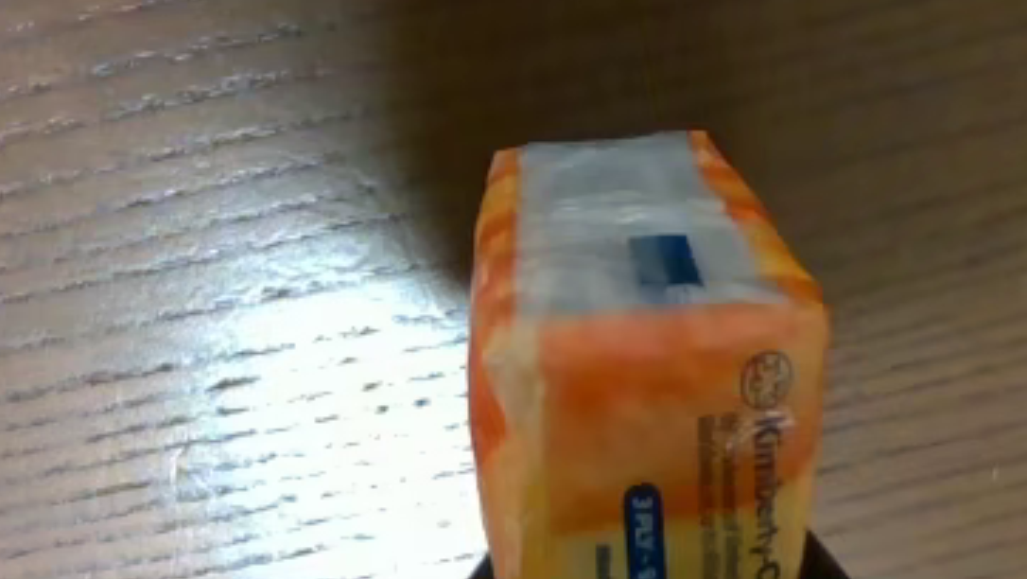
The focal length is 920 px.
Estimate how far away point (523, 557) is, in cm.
6.6
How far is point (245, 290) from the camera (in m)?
0.109
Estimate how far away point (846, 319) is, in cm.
12.0
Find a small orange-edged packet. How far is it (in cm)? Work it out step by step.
Pixel: (651, 324)
Edge pixels: (475, 455), (815, 455)
Apparent size = 815 - 475 = 340 px
Physical size ~ 2.5 cm
Distance from the camera = focal length * physical size / apparent size = 920 * 2.5 / 340 = 6.8 cm
